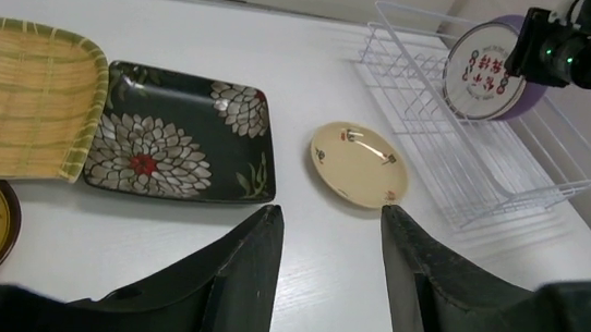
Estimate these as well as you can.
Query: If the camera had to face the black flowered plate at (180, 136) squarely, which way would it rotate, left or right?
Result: Left
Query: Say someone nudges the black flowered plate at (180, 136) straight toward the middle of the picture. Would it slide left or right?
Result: Right
